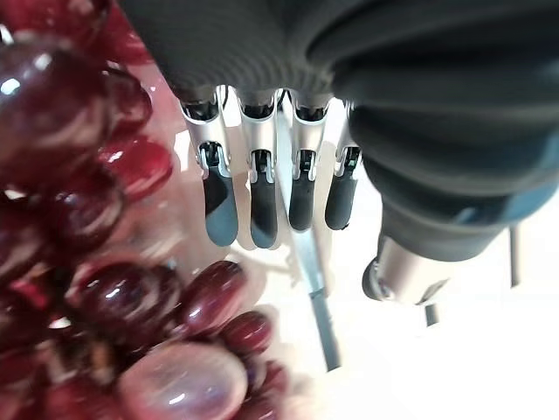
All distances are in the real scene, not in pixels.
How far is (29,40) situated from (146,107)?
0.04 meters

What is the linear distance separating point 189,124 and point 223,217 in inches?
1.53

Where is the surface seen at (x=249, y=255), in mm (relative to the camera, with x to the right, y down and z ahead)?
(-19, 16, 144)

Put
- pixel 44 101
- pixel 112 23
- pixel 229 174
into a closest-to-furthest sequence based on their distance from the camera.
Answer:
pixel 44 101, pixel 112 23, pixel 229 174

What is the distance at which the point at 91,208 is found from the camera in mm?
76

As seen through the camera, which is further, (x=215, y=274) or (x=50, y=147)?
(x=215, y=274)

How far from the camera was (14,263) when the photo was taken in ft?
0.22

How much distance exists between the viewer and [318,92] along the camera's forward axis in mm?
65

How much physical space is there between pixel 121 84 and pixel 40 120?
3.1 centimetres

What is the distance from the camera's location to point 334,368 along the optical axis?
6.64 inches

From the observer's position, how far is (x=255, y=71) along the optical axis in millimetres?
61

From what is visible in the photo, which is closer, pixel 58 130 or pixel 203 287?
pixel 58 130

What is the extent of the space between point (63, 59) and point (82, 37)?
0.03m

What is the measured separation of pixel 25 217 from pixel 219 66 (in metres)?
0.06

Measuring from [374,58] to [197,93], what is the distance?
0.181ft

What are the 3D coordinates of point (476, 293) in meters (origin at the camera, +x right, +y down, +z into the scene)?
(0.130, 0.046, 0.187)

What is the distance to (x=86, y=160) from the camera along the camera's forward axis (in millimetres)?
73

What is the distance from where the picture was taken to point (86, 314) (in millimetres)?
78

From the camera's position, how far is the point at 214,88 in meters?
0.08

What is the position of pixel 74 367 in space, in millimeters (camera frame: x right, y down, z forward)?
(-55, 37, 73)

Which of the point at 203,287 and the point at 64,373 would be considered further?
the point at 203,287

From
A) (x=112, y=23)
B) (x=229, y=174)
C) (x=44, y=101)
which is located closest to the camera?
(x=44, y=101)

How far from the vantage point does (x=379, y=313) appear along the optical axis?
0.17m
